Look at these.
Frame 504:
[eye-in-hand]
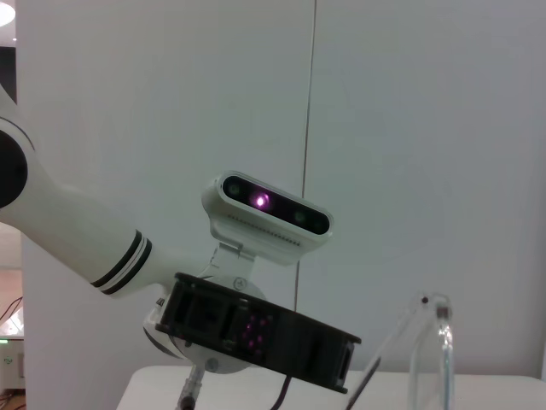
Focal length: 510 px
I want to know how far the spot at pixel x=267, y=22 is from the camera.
The camera sees the spot at pixel x=267, y=22 at a depth of 67.8 cm.

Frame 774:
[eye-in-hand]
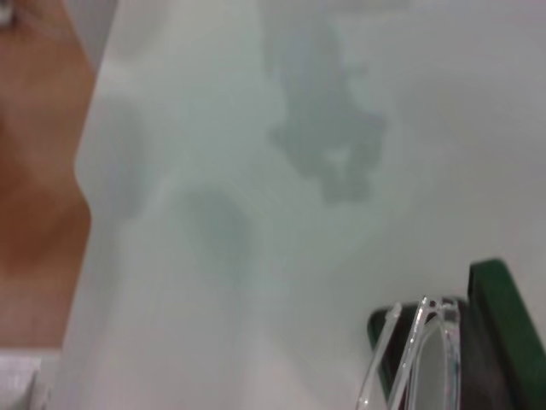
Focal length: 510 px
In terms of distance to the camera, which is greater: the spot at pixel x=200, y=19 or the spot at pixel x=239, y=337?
Of the spot at pixel x=200, y=19 and the spot at pixel x=239, y=337, the camera is farther from the spot at pixel x=200, y=19.

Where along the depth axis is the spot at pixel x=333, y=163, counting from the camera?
The camera is separated from the spot at pixel x=333, y=163 by 41.8 cm.

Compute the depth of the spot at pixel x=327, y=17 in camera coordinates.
The estimated depth of the spot at pixel x=327, y=17 from the camera is 51.4 cm.

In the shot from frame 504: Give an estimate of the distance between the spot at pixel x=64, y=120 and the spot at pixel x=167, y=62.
The spot at pixel x=64, y=120 and the spot at pixel x=167, y=62 sit about 16.0 cm from each other.

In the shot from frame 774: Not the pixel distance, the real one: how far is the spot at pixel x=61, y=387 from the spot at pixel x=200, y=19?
The actual distance between the spot at pixel x=61, y=387 and the spot at pixel x=200, y=19 is close to 35.0 cm.

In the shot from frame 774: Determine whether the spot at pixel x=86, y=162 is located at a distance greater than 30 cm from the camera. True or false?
true

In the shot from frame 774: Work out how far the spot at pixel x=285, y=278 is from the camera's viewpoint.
The estimated depth of the spot at pixel x=285, y=278 from the camera is 36.3 cm.

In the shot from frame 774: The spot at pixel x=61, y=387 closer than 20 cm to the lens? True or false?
false

